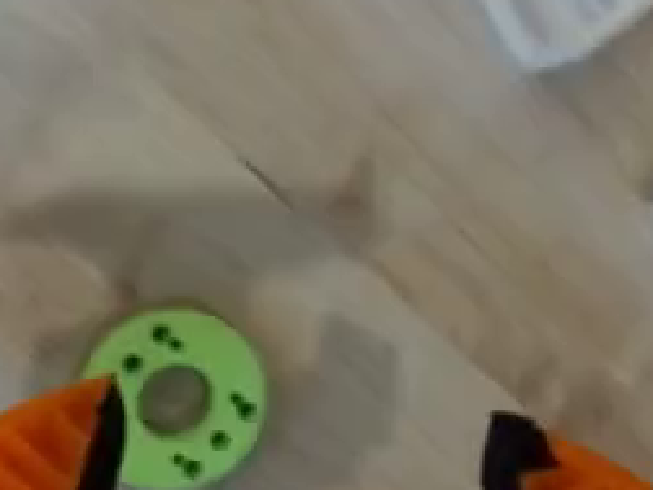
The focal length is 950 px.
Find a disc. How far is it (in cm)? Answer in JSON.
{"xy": [177, 353], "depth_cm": 44.6}
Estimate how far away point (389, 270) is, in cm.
48.6
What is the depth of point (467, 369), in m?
0.504
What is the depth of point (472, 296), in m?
0.499
